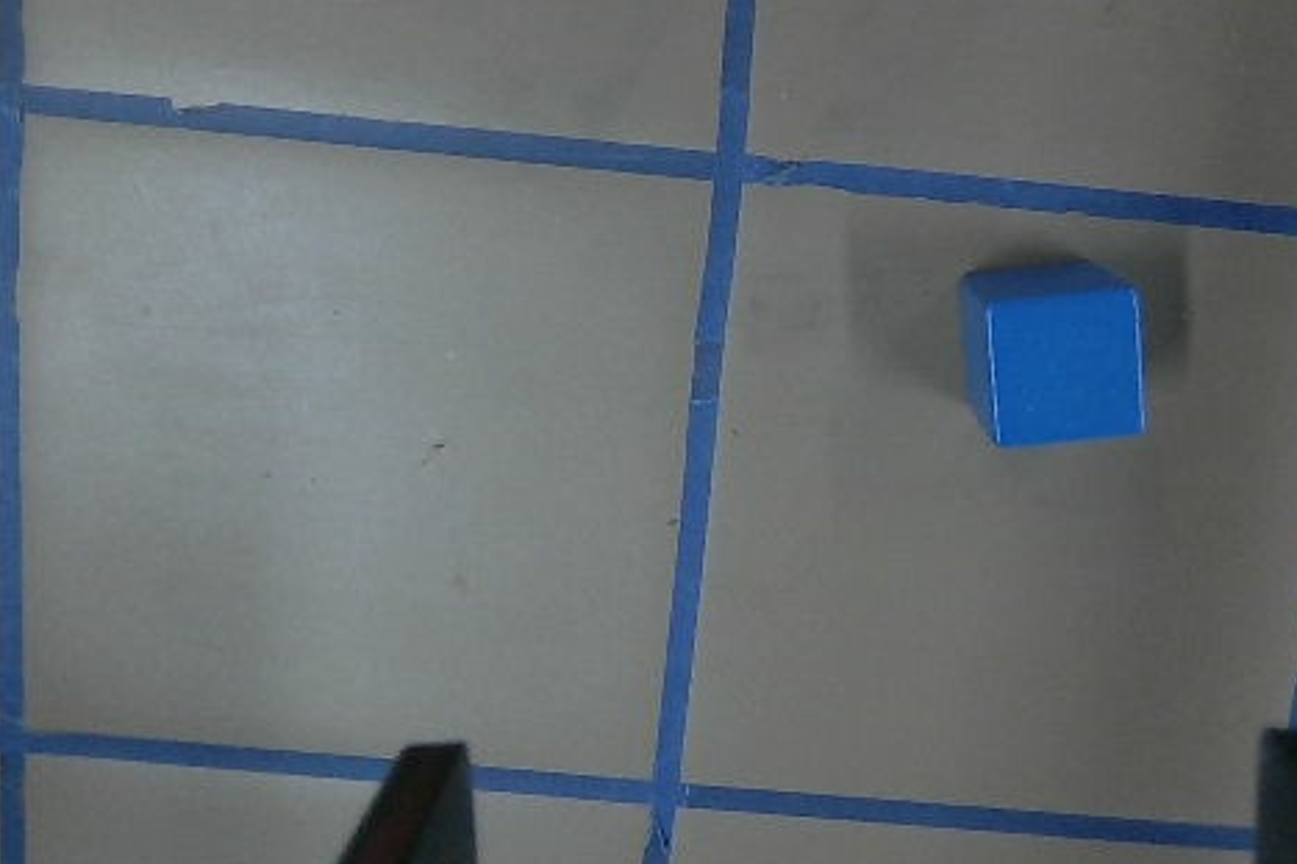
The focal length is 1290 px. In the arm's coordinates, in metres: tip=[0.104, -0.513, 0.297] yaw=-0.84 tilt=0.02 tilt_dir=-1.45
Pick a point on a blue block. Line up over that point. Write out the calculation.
Blue block: at (1053, 348)
Where the gripper would land: (780, 359)
Offset right in the image ≈ 0.084 m
Offset up in the image ≈ 0.010 m
Image right, in the arm's axes = (cos(yaw), sin(yaw)) = (cos(-0.84), sin(-0.84)) = (0.667, -0.745)
Image up, in the arm's axes = (-sin(yaw), cos(yaw)) = (0.745, 0.667)
Move = offset right · image right + offset up · image up = 0.084 · (0.667, -0.745) + 0.010 · (0.745, 0.667) = (0.063, -0.056) m
Target = tip + move = (0.104, -0.513) + (0.063, -0.056) = (0.167, -0.569) m
Length of the move = √(0.063² + (-0.056)²) = 0.084 m
Lined up already (within 0.02 m)? 0.084 ≥ 0.02, so no
